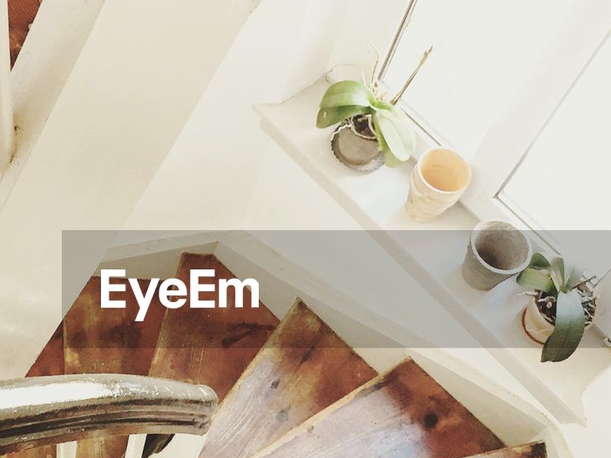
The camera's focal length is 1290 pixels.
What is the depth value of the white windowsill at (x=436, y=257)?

Roughly 262.7 cm from the viewpoint.

